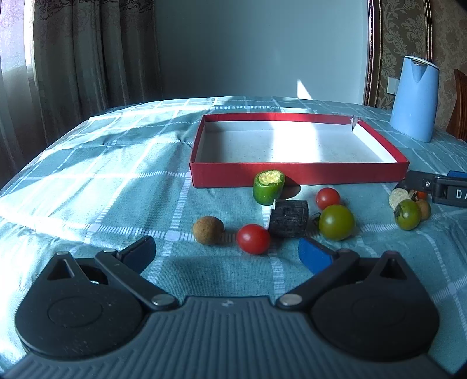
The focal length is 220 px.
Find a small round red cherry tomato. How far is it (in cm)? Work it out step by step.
Pixel: (253, 238)
Edges: (237, 233), (269, 244)
Size in the image = √((269 − 237)² + (244 − 233)²) = 34 px
True size ≈ 2.8 cm
Depth = focal length × true size / size in the image = 220 × 2.8 / 34 = 18.1 cm
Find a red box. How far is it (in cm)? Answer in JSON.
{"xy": [315, 149], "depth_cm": 34.2}
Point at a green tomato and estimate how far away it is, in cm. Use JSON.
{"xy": [336, 224], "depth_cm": 17.2}
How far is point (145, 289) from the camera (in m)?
0.065
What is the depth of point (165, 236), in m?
0.197
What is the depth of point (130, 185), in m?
0.268
